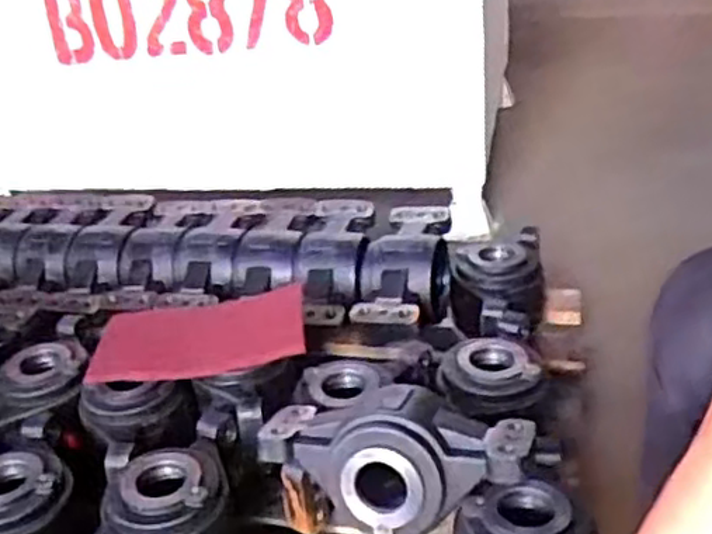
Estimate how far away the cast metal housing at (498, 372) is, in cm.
86.8
